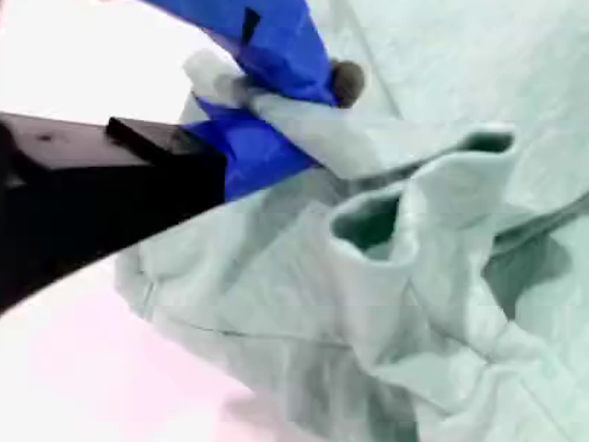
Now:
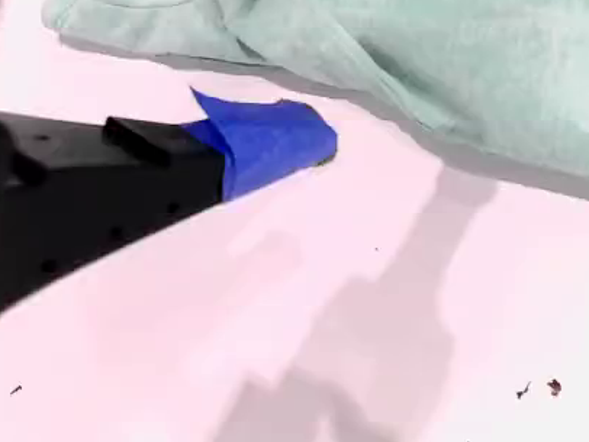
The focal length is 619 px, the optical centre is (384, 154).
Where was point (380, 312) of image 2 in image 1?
out of view
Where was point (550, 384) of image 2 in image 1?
out of view
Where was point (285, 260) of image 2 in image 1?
out of view
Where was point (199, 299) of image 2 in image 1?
out of view
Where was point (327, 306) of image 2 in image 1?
out of view
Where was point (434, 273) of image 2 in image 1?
out of view
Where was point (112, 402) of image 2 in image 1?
out of view
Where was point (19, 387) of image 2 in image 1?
out of view
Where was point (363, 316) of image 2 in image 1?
out of view
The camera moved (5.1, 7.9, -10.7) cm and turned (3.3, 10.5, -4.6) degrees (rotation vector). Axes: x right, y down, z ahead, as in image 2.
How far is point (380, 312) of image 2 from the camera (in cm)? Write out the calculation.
In image 1: out of view, so can't triangulate
Estimated depth ~ 15.1 cm
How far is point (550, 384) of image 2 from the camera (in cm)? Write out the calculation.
In image 1: out of view, so can't triangulate
Estimated depth ~ 13.0 cm
